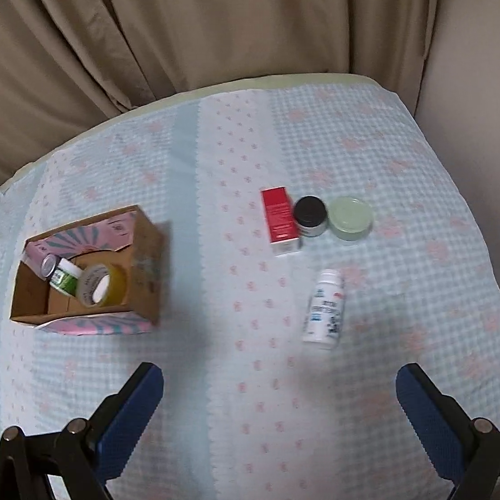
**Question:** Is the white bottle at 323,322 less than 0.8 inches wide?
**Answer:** No

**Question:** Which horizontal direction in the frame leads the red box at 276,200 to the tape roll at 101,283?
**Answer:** Left

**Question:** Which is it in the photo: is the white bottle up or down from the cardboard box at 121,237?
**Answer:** Down

